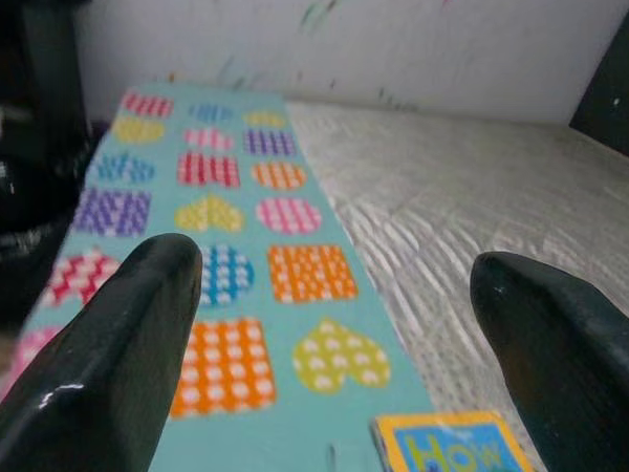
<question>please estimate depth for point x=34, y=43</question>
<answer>886 mm</answer>
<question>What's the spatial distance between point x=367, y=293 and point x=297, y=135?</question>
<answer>612 mm</answer>
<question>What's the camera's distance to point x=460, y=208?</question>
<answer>945 mm</answer>
